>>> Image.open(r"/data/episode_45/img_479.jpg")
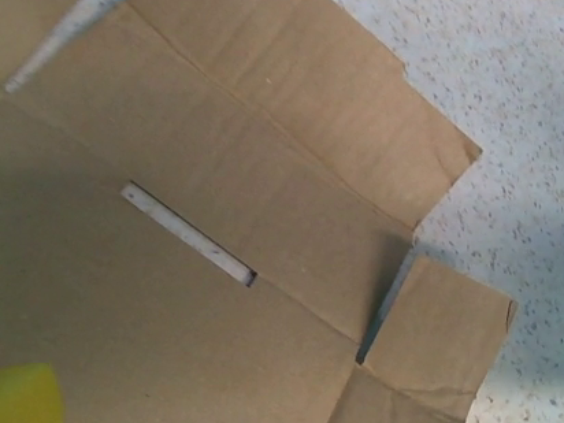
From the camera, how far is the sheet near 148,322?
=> Approx. 18.5 centimeters.
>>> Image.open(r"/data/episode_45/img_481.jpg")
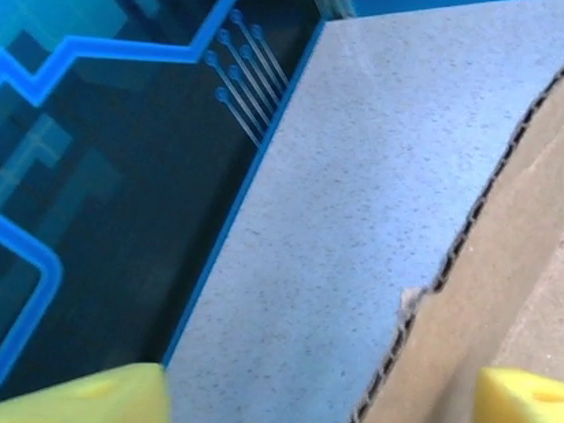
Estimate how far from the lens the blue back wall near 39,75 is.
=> Approx. 43.8 centimeters.
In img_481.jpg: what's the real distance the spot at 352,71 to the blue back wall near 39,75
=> Approx. 38.7 centimeters.
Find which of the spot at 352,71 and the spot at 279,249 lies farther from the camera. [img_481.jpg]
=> The spot at 352,71.
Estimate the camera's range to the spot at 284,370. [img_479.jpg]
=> Approx. 19.8 centimeters.
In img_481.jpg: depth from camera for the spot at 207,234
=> Approx. 61.6 centimeters.
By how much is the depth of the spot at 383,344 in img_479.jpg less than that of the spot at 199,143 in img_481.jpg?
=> 39.0 centimeters.
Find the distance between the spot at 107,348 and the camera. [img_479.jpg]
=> Approx. 17.7 centimeters.
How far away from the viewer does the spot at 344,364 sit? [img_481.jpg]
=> Approx. 46.4 centimeters.
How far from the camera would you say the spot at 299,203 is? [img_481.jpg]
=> Approx. 59.4 centimeters.
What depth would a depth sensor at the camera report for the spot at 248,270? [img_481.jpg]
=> Approx. 57.1 centimeters.
